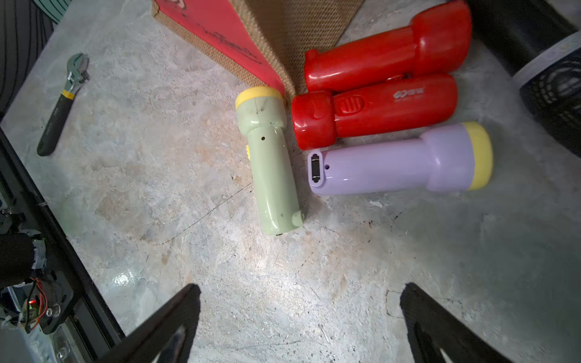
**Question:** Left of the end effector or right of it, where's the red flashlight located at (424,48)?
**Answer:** right

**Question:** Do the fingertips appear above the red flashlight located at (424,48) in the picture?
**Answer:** no

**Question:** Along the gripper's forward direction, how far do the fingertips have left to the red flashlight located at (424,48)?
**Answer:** 0.117 m

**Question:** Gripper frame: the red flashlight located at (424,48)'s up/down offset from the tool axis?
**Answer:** 0.102 m up

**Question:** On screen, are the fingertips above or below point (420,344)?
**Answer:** above

